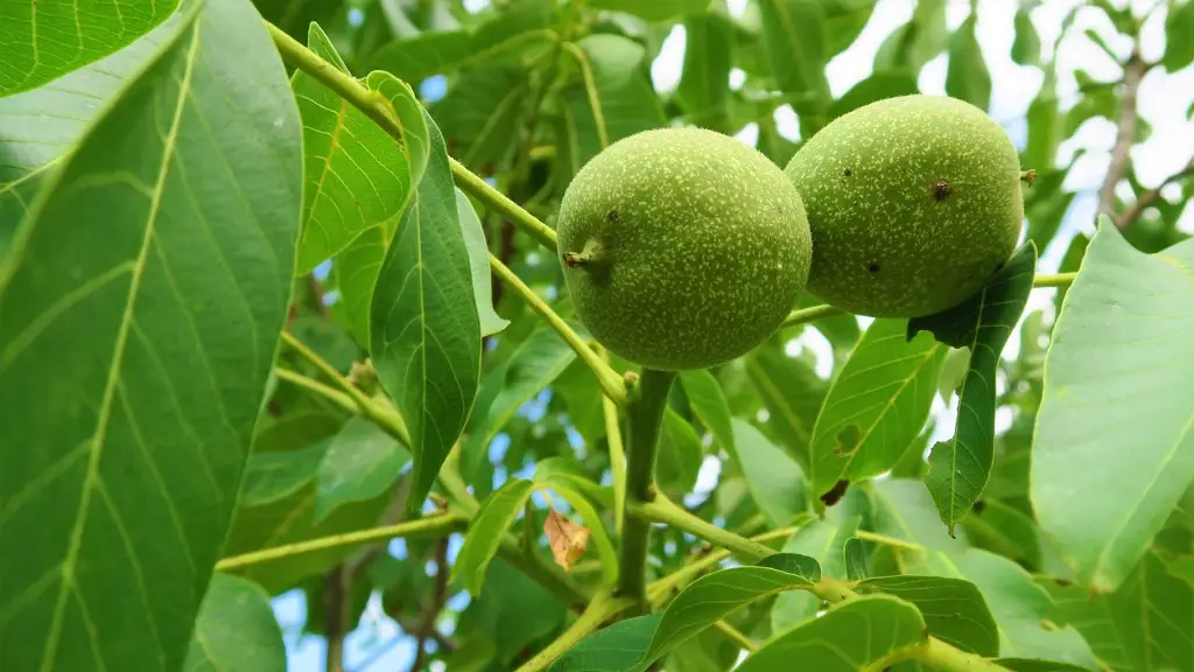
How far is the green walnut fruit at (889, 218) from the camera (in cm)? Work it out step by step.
Edges: (785, 172), (1024, 174)
Real size: about 4.1 cm
Size in pixels = sqrt((1024 - 785)^2 + (174 - 172)^2) = 239 px
Focal length: about 1490 px
Depth = focal length * real size / size in pixels = 1490 * 4.1 / 239 = 25.6 cm
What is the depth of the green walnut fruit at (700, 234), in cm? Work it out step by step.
Edges: (557, 248), (812, 248)
Real size: about 4.1 cm
Size in pixels = 812 - 557 = 255 px
Depth = focal length * real size / size in pixels = 1490 * 4.1 / 255 = 24.0 cm
